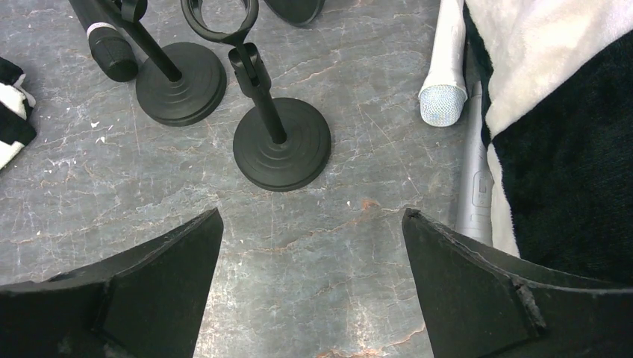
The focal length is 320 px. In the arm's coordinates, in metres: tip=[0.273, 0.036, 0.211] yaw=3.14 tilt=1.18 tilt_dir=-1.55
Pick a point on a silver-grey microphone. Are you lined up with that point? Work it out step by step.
Silver-grey microphone: at (475, 179)
Where the gripper would land if lowered vertically: (326, 250)
Gap right in the image ≈ 0.151 m
Gap up in the image ≈ 0.065 m
Image right, in the arm's axes = (cos(yaw), sin(yaw)) = (cos(3.14), sin(3.14)) = (-1.000, 0.002)
Image up, in the arm's axes = (-sin(yaw), cos(yaw)) = (-0.002, -1.000)
Move = gap right × image right + gap up × image up = 0.151 × (-1.000, 0.002) + 0.065 × (-0.002, -1.000) = (-0.151, -0.065) m
Target = tip + move = (0.273, 0.036) + (-0.151, -0.065) = (0.122, -0.029) m
Distance to move = √((-0.151)² + (-0.065)²) = 0.164 m
Lined up (within 0.02 m)? 0.164 ≥ 0.02, so no
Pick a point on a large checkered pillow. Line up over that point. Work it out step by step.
Large checkered pillow: at (560, 112)
Where the gripper would land if lowered vertically: (326, 250)
Gap right in the image ≈ 0.151 m
Gap up in the image ≈ 0.069 m
Image right, in the arm's axes = (cos(yaw), sin(yaw)) = (cos(3.14), sin(3.14)) = (-1.000, 0.002)
Image up, in the arm's axes = (-sin(yaw), cos(yaw)) = (-0.002, -1.000)
Move = gap right × image right + gap up × image up = 0.151 × (-1.000, 0.002) + 0.069 × (-0.002, -1.000) = (-0.151, -0.069) m
Target = tip + move = (0.273, 0.036) + (-0.151, -0.069) = (0.122, -0.033) m
Distance to move = √((-0.151)² + (-0.069)²) = 0.166 m
Already lined up (within 0.02 m)? 0.166 ≥ 0.02, so no
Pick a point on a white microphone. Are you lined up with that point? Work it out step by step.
White microphone: at (446, 67)
Where the gripper would land if lowered vertically: (326, 250)
Gap right in the image ≈ 0.132 m
Gap up in the image ≈ 0.187 m
Image right, in the arm's axes = (cos(yaw), sin(yaw)) = (cos(3.14), sin(3.14)) = (-1.000, 0.002)
Image up, in the arm's axes = (-sin(yaw), cos(yaw)) = (-0.002, -1.000)
Move = gap right × image right + gap up × image up = 0.132 × (-1.000, 0.002) + 0.187 × (-0.002, -1.000) = (-0.132, -0.187) m
Target = tip + move = (0.273, 0.036) + (-0.132, -0.187) = (0.141, -0.151) m
Distance to move = √((-0.132)² + (-0.187)²) = 0.229 m
Lined up (within 0.02 m)? 0.229 ≥ 0.02, so no
